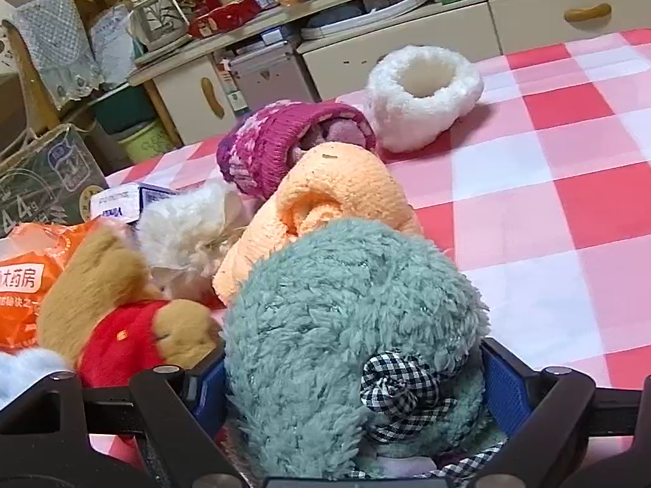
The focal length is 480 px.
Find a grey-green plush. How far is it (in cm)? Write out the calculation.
Location: (360, 288)
Edge pixels: (225, 354), (479, 341)
Size in the image = √((479 - 225)² + (354 - 341)²) = 254 px
Physical size ≈ 6.4 cm
Distance from the camera = focal length · physical size / size in the image = 480 · 6.4 / 254 = 12.1 cm
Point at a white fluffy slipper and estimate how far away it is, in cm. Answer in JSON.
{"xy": [421, 89], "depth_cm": 29.1}
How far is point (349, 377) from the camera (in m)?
0.11
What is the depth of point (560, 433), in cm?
7.1
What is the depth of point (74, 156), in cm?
31.6
